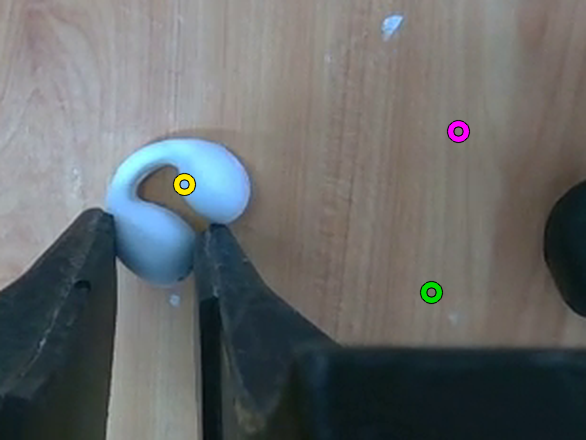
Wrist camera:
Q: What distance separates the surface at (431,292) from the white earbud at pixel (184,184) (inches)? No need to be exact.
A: around 2 inches
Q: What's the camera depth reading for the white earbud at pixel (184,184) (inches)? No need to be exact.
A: around 6 inches
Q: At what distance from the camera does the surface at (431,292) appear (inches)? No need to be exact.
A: around 6 inches
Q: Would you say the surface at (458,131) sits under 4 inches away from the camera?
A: nope
